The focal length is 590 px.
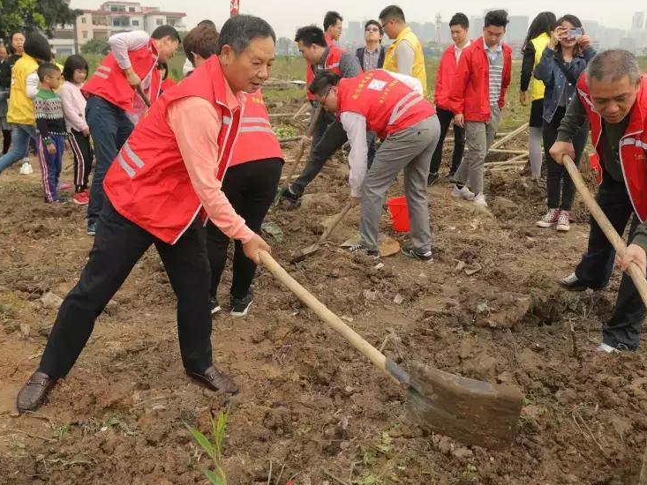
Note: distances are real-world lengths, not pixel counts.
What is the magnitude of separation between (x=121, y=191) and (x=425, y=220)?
2.68 m

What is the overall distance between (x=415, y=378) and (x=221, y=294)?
2133 mm

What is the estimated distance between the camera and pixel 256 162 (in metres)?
3.33

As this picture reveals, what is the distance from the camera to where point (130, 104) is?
15.6 ft

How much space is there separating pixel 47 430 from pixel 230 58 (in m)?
1.77

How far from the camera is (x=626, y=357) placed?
312cm

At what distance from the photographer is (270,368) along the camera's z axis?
3197 mm

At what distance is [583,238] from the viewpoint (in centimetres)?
516

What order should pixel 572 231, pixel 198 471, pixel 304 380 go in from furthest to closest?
pixel 572 231 > pixel 304 380 > pixel 198 471

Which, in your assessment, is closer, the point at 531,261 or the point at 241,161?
the point at 241,161

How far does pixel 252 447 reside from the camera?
2514 millimetres

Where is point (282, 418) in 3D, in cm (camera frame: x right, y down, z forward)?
(-18, 79, 269)

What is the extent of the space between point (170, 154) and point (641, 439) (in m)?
2.30

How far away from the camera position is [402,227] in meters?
5.24

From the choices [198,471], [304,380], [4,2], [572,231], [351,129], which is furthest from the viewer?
[4,2]

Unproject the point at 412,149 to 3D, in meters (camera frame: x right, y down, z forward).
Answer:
(0.65, -0.68, 4.28)

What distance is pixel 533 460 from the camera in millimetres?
2410

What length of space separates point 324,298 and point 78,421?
176cm

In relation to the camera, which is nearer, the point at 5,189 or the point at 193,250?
the point at 193,250

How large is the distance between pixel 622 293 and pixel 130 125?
151 inches

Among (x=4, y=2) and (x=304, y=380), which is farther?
(x=4, y=2)

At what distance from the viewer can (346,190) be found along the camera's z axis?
252 inches

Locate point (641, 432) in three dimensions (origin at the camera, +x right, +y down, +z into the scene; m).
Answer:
(1.36, 0.82, 2.54)
